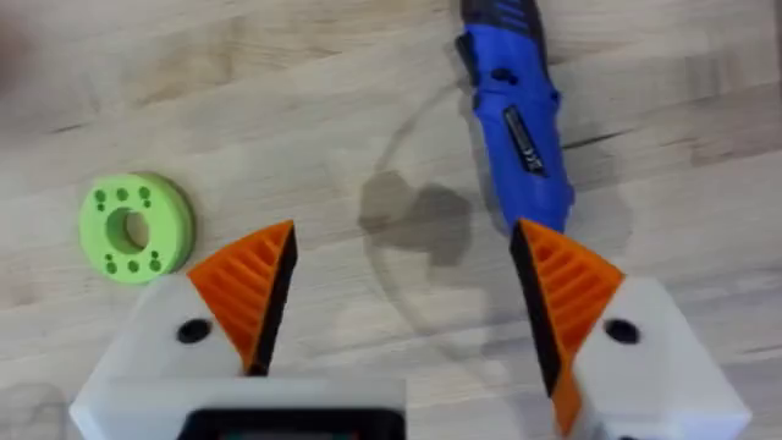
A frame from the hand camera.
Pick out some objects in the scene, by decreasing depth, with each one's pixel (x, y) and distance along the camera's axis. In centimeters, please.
1. green plastic ring: [105, 242], 35.4 cm
2. blue rotary tool: [501, 48], 28.1 cm

